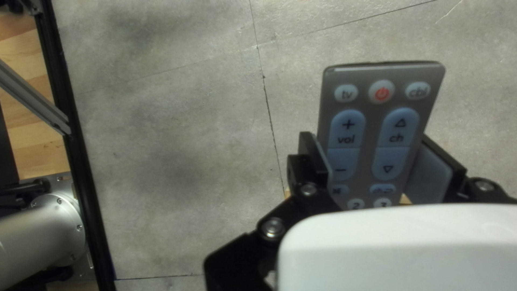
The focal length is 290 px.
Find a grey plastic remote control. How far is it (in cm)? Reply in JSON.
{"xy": [377, 95], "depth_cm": 12.3}
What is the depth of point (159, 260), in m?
0.460
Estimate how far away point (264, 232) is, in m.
0.101
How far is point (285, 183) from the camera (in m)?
0.389
